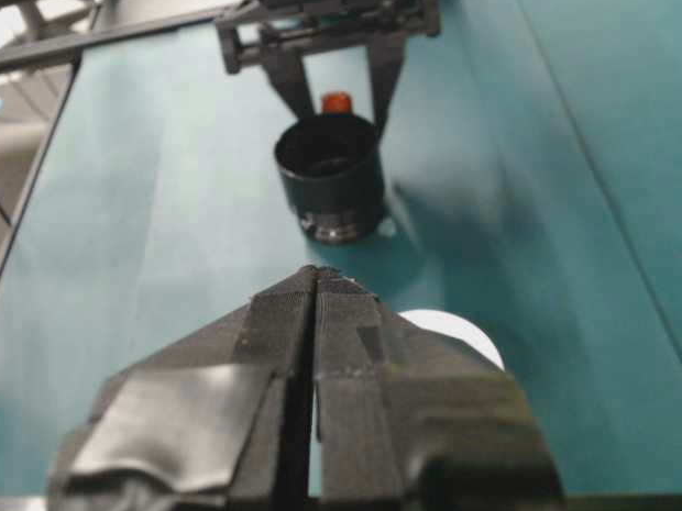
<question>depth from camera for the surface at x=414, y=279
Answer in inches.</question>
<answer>17.8 inches from the camera.</answer>
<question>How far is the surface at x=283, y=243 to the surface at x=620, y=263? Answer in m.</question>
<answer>0.230 metres</answer>
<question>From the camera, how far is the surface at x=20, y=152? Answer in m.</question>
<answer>Looks like 0.675 metres.</answer>
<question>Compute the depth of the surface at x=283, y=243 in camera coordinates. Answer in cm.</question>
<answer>It's 50.2 centimetres away.</answer>
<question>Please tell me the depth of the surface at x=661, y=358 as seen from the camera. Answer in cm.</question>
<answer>The surface at x=661, y=358 sits about 37.5 centimetres away.</answer>
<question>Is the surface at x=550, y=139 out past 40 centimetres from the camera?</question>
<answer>yep</answer>
